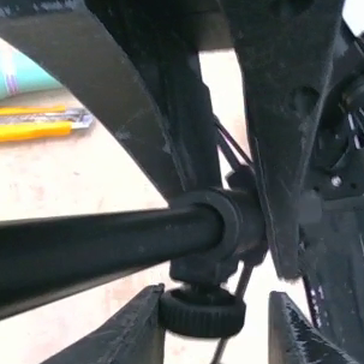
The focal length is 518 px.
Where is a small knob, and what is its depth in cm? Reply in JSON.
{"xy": [201, 313], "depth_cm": 11.9}
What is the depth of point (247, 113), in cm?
12.5
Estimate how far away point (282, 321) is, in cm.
11.5
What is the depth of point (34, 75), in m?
0.46
